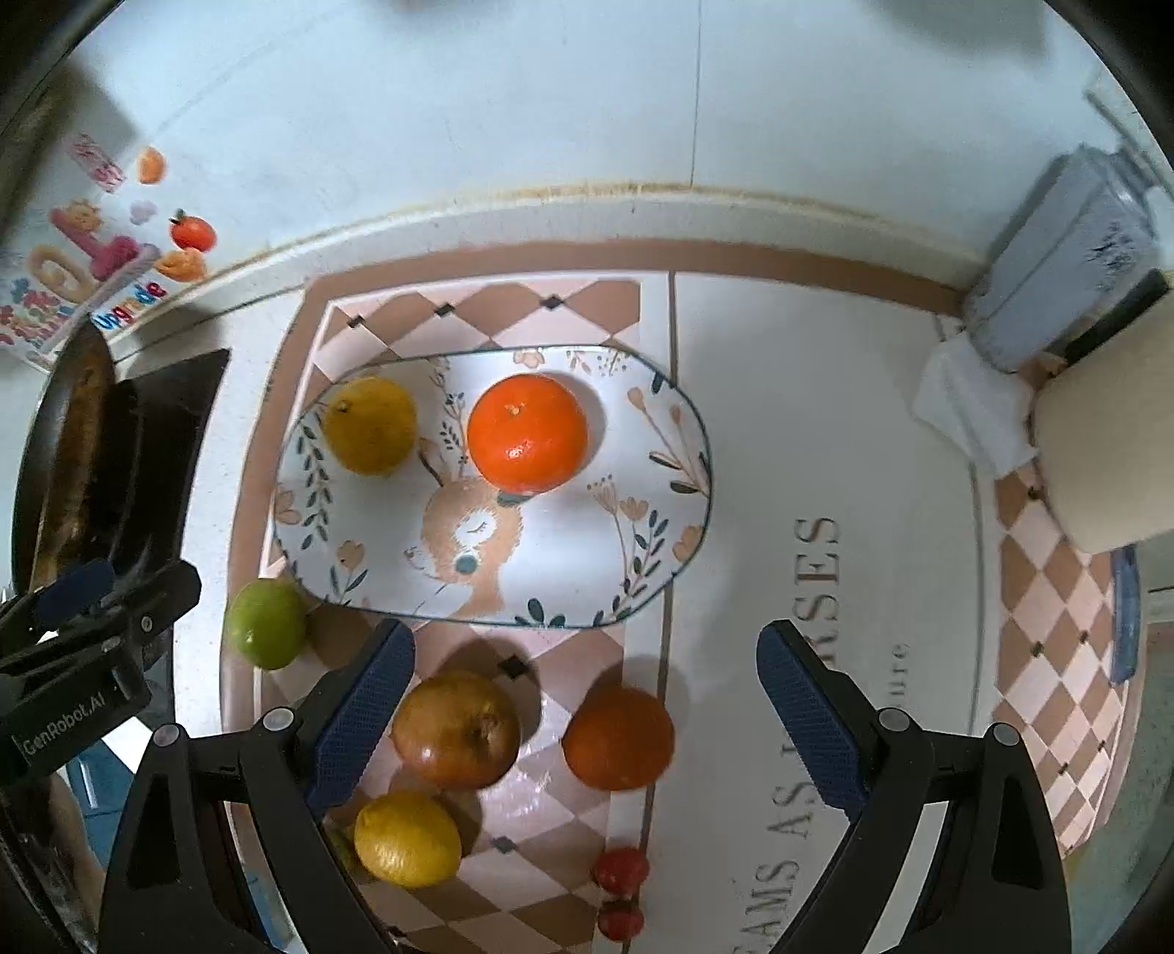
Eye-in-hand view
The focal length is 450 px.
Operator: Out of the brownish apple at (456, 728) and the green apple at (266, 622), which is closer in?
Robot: the brownish apple
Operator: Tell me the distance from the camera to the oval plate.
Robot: 24.2 centimeters
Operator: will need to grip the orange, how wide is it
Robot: 6.2 centimeters
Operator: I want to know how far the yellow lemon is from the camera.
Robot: 22.9 centimeters
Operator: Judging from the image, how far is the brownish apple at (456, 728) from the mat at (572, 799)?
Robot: 9.2 centimeters
